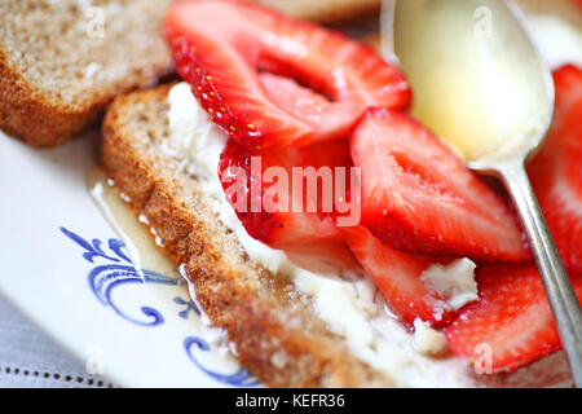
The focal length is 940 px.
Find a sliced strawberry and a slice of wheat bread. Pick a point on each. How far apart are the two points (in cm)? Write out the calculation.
Sliced strawberry: pixel (427, 194), depth: about 18.7 cm
Slice of wheat bread: pixel (247, 283), depth: about 17.9 cm
Difference across the image: about 3.9 cm
Depth difference = 18.7 - 17.9 = 0.8 cm
Total distance = sqrt(difference across the image^2 + depth difference^2) = sqrt(3.9^2 + 0.8^2) = 4.0 cm
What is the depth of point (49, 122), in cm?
20.2
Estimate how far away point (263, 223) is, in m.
0.183
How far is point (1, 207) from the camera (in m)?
0.181
